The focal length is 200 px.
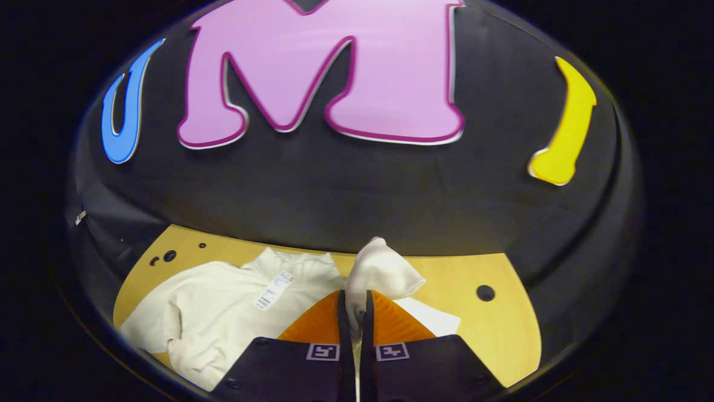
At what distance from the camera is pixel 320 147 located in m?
0.22

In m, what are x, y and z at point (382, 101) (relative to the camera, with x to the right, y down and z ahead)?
(0.027, -0.117, 0.176)

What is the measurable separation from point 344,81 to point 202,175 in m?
0.27

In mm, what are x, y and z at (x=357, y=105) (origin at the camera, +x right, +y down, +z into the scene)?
(2, -112, 179)

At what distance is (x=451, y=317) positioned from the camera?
0.940 feet

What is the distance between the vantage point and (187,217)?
353 millimetres

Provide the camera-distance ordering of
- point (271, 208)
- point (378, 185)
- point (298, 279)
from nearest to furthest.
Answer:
point (378, 185) < point (271, 208) < point (298, 279)

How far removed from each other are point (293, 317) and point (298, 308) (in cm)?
2.5

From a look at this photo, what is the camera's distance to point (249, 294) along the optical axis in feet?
1.00

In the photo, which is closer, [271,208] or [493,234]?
[271,208]

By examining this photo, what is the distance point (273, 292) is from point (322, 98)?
384 mm

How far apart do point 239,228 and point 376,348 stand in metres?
0.43

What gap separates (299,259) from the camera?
0.41 meters

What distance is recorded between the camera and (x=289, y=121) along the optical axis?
0.18 m

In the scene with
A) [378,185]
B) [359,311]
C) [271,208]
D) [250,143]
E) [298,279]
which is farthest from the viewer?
[298,279]

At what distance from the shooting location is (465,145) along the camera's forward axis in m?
0.21

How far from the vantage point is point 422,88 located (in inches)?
6.50

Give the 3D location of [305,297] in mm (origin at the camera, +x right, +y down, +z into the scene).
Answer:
(-97, 211, 321)

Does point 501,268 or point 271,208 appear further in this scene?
point 501,268

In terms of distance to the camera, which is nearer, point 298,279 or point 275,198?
point 275,198

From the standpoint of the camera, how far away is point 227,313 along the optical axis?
0.25m

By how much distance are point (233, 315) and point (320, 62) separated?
1.508ft

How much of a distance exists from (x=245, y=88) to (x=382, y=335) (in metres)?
0.26
